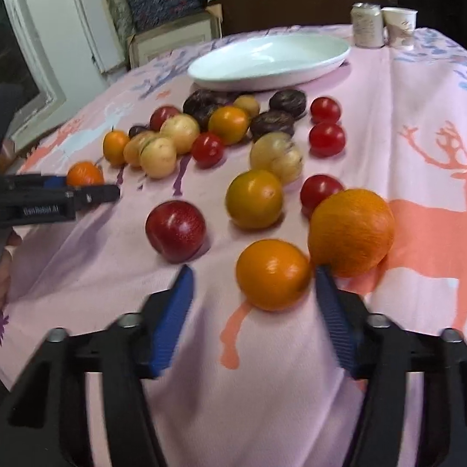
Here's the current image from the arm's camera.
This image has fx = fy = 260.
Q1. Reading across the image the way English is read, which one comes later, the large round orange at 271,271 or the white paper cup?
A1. the white paper cup

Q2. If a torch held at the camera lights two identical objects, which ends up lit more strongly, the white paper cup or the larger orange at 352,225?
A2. the larger orange

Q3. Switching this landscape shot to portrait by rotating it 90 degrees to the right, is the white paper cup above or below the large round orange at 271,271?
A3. below

